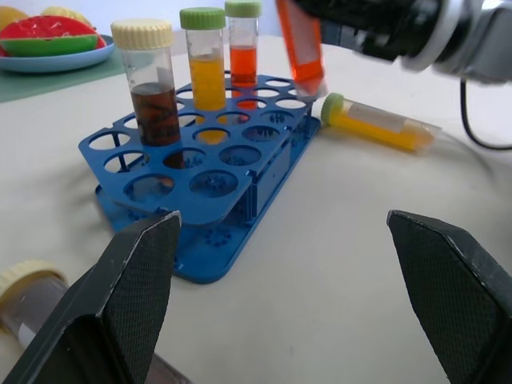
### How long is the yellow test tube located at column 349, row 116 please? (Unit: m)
0.113 m

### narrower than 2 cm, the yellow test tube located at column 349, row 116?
no

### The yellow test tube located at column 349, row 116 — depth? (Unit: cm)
32.8 cm

